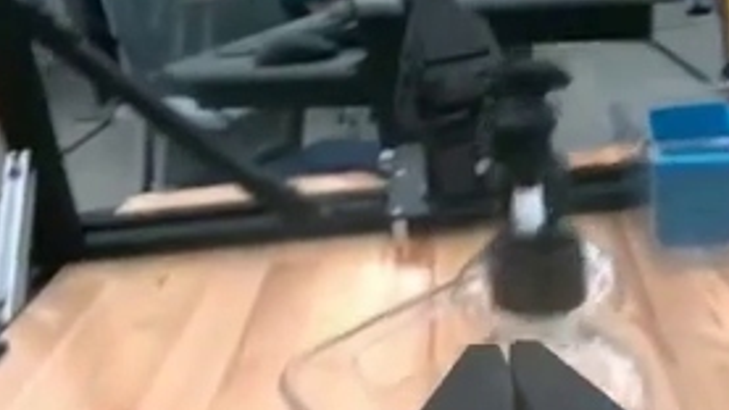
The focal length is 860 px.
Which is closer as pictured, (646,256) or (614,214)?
(646,256)

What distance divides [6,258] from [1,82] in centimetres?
14.7

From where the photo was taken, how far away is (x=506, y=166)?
24.9 centimetres

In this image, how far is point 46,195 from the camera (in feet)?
2.508

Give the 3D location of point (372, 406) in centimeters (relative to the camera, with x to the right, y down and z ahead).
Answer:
(0.5, 11.8, 49.8)

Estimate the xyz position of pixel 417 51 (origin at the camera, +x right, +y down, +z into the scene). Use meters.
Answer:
(0.045, -0.128, 0.714)

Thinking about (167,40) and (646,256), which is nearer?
(646,256)

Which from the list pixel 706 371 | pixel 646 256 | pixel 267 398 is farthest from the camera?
pixel 646 256

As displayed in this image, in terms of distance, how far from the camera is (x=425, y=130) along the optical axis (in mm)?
745

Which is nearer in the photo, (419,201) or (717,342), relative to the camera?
(717,342)

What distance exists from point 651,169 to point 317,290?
271 mm

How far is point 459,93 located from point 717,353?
0.312 meters

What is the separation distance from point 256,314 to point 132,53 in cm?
121.0

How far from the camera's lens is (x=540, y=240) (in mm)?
252

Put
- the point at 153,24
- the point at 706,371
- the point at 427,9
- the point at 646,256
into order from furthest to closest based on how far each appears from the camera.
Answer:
the point at 153,24, the point at 427,9, the point at 646,256, the point at 706,371

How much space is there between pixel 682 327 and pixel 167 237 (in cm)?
45.7

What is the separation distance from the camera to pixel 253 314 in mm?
638

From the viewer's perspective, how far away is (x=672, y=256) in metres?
0.631

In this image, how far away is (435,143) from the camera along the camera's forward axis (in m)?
0.746

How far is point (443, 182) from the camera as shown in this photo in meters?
0.750

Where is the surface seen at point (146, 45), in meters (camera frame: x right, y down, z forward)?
(-0.433, -0.317, 1.752)

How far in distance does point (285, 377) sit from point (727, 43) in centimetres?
103.4

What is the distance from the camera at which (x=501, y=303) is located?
0.849 ft
